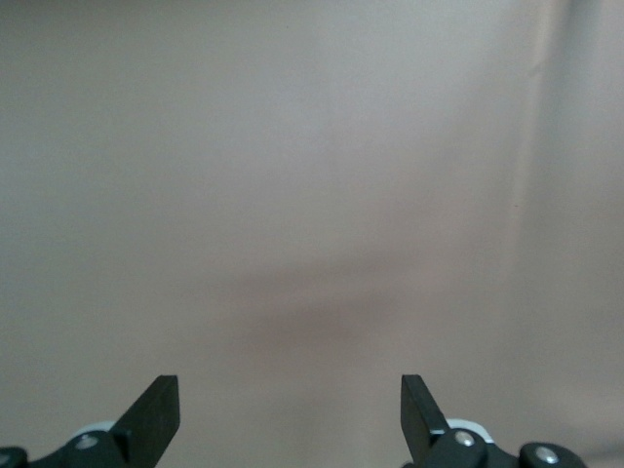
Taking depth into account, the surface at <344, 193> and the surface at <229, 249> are 0.205 m apart.
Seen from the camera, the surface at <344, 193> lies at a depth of 0.599 m.
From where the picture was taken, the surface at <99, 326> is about 0.627 m away.
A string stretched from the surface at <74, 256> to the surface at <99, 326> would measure 0.122 m.
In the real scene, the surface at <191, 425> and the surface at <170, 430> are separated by 0.607 m, point to point.
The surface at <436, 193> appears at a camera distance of 0.602 m.
